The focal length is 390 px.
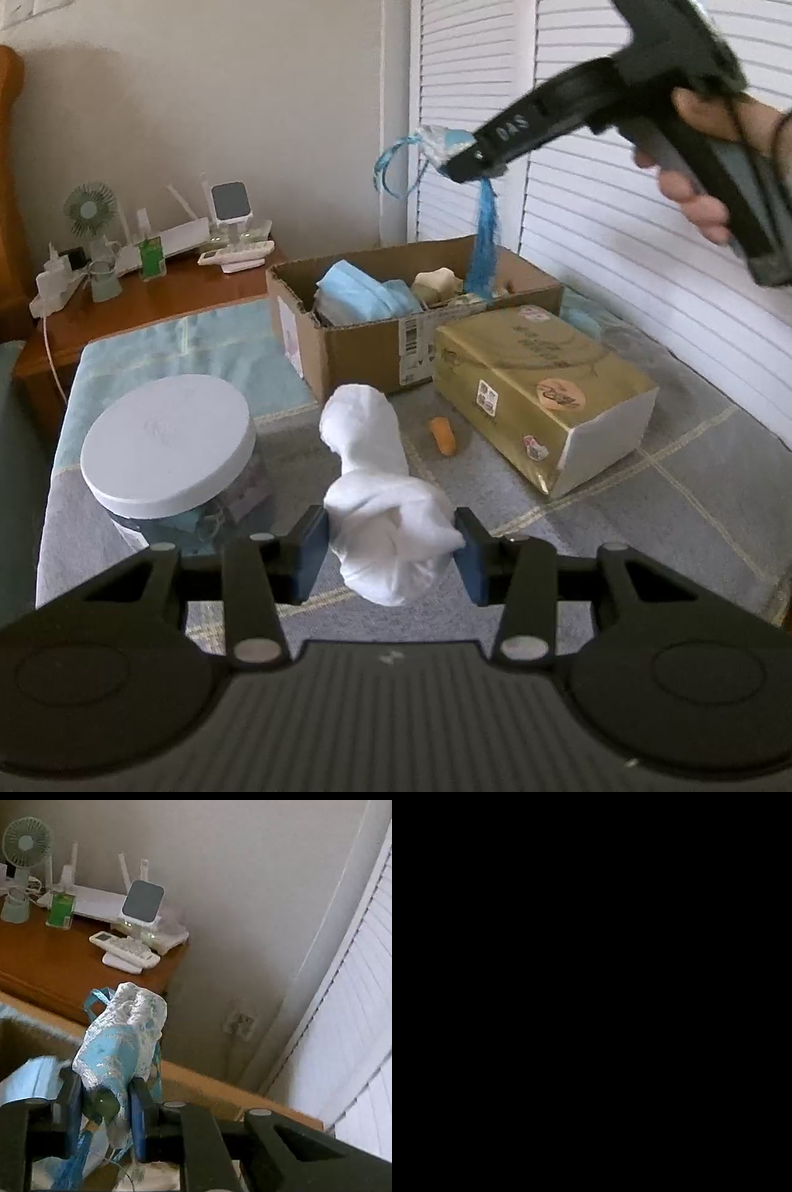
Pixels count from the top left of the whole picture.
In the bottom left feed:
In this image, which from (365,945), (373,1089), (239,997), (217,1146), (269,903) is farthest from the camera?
(239,997)

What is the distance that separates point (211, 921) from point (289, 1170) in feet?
2.843

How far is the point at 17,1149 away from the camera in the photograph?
2.56 inches

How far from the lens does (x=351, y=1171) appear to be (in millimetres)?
67

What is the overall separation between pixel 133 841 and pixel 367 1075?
70.3 cm

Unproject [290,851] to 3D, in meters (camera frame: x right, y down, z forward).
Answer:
(0.219, -0.312, 0.806)

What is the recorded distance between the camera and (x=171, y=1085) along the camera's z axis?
0.324 metres

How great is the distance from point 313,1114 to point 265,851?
545mm

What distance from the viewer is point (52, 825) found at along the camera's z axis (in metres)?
0.851

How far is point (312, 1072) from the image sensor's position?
2.428 ft

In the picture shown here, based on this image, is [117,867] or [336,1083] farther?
[117,867]

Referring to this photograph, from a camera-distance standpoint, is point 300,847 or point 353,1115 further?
point 300,847

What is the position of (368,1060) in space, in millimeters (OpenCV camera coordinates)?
(217, 77, 447)

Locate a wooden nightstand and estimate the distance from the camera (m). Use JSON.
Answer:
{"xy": [40, 955], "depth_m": 0.647}

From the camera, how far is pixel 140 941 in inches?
29.87

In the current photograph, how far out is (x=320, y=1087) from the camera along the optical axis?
26.13 inches

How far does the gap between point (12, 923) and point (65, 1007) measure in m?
0.268

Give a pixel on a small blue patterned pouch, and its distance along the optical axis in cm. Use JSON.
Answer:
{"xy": [121, 1034], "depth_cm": 14.3}

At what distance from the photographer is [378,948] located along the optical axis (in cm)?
63.8
